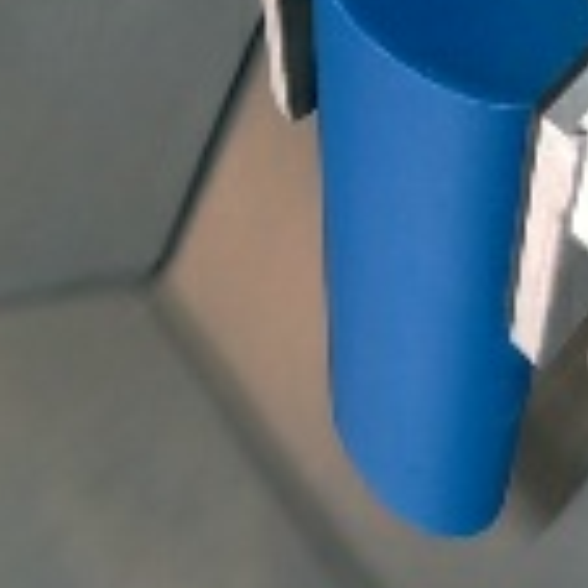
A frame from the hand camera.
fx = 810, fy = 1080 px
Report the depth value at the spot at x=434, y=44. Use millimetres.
Approximately 115 millimetres.
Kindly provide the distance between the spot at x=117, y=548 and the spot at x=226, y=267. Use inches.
roughly 6.0 inches
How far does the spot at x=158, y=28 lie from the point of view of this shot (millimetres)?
524 millimetres or so.
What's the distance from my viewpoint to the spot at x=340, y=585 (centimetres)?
Roughly 49.3 centimetres.
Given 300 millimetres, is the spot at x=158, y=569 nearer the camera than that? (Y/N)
N
